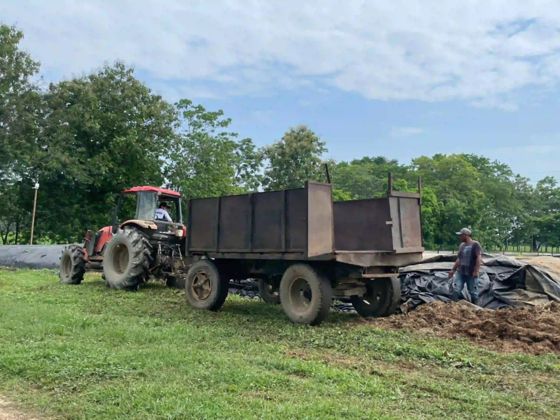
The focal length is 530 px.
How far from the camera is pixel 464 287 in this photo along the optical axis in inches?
391

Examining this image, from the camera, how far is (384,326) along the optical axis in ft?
26.3

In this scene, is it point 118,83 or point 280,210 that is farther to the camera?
point 118,83

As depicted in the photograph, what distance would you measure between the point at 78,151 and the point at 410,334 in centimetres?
2389

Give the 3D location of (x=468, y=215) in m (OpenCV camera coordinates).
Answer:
(16.38, 0.51, 45.70)

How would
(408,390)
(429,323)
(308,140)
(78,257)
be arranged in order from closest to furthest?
(408,390) < (429,323) < (78,257) < (308,140)

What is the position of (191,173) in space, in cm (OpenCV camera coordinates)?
(-511, -214, 3037)

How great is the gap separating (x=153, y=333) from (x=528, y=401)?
178 inches

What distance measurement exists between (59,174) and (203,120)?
8914 mm

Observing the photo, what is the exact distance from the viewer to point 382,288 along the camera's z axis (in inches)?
352

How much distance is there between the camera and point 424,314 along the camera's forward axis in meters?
8.52

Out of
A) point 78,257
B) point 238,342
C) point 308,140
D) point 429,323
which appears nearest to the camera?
point 238,342

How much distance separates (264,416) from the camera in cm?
398

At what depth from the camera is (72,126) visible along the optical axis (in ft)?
89.6

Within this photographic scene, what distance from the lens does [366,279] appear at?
29.3 ft

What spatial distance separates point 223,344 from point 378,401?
2649 mm

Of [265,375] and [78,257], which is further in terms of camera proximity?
[78,257]

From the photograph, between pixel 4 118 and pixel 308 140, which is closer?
pixel 4 118

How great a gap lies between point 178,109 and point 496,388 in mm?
28537

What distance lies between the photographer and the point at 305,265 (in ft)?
26.5

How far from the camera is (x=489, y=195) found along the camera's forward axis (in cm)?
5448

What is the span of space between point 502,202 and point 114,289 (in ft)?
162

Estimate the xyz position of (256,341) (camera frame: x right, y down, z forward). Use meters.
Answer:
(-0.30, 1.72, 6.88)
